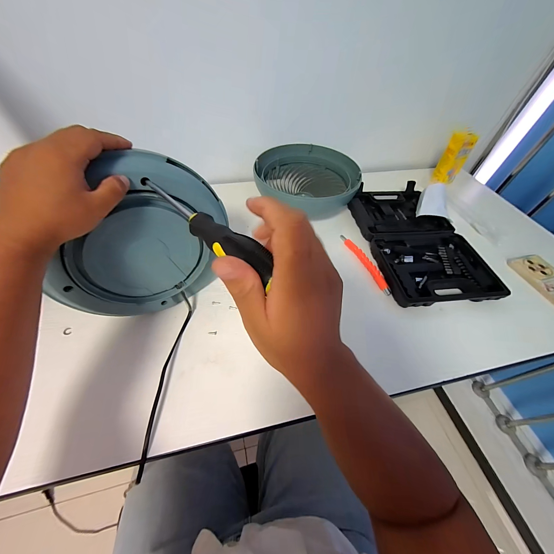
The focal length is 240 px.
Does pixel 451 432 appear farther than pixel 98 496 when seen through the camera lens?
Yes

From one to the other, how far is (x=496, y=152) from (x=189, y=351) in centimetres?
117.6

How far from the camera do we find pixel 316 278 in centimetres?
14.2

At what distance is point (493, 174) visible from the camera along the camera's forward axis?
892 millimetres

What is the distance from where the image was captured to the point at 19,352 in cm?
19.6

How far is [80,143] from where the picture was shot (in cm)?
21.2

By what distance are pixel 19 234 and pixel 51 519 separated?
41.61 inches

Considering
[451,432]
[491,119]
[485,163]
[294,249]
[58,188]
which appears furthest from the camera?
[451,432]

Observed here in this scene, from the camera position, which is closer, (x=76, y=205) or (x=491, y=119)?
(x=76, y=205)

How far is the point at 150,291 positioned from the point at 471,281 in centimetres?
56.9

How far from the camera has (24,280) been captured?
0.193 metres

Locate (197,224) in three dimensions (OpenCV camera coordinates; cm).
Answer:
(-6.6, -4.4, 19.7)

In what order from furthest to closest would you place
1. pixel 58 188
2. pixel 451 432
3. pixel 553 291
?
pixel 451 432 > pixel 553 291 > pixel 58 188

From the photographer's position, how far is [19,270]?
0.621 ft

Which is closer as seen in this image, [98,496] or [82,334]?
[82,334]

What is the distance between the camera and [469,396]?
99.5 cm

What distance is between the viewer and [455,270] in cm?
46.6

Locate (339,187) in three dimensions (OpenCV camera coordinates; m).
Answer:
(0.165, -0.235, 0.622)

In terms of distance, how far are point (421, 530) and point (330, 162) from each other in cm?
68.6

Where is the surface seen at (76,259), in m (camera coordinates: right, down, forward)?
(-0.232, -0.020, 0.274)

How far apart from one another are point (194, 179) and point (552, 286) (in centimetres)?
69.3

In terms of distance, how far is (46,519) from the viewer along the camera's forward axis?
28.42 inches

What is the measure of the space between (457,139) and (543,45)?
1.013 feet
